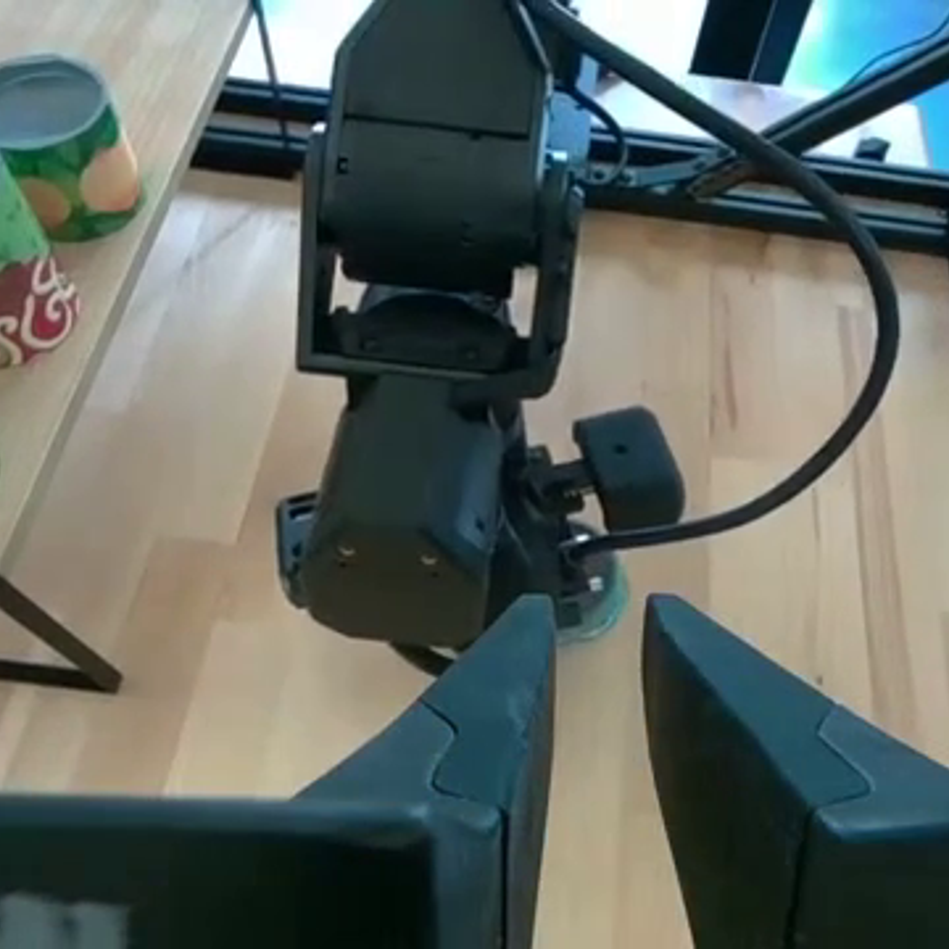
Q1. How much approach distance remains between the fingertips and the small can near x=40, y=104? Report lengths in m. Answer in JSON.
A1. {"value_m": 0.329}

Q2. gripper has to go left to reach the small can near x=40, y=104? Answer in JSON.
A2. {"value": true}

